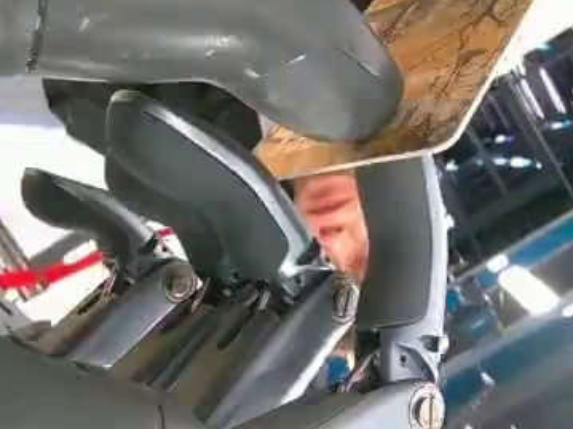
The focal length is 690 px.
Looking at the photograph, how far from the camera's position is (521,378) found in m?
3.987

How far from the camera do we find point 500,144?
5.846 meters

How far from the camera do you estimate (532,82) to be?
5757 millimetres

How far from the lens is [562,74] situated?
5709 millimetres

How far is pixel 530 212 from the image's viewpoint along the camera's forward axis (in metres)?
5.798

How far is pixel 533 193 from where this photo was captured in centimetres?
580.5

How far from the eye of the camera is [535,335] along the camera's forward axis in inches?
153.67
